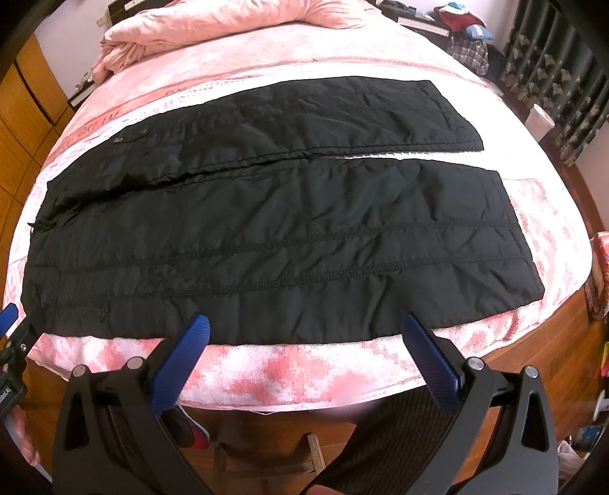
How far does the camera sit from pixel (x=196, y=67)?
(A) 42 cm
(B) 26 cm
(A)
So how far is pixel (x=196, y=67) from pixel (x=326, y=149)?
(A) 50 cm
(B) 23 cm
(A)
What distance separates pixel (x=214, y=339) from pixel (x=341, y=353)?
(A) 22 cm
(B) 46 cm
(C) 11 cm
(C)
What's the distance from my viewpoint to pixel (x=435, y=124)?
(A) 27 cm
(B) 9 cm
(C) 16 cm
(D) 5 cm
(A)
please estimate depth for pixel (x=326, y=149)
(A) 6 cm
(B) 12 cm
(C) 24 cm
(C)
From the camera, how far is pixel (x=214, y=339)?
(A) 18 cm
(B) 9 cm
(A)
